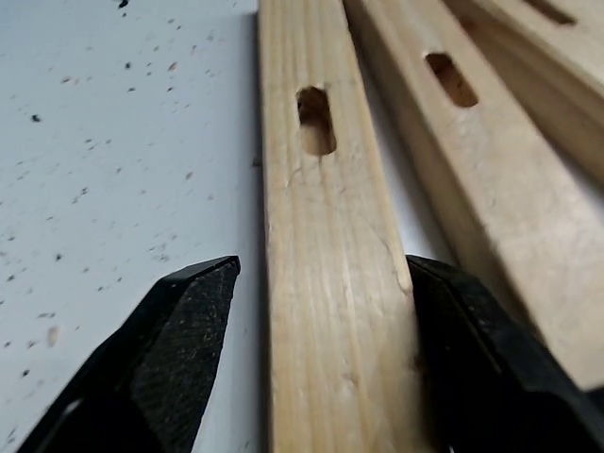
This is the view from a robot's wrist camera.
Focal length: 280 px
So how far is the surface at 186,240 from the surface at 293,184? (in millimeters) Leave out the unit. 51
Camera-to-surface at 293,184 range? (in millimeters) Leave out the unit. 93
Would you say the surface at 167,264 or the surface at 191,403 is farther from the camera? surface at 167,264
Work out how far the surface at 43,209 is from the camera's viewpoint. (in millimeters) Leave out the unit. 117
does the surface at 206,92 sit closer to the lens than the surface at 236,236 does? no
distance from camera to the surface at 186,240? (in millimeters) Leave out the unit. 113
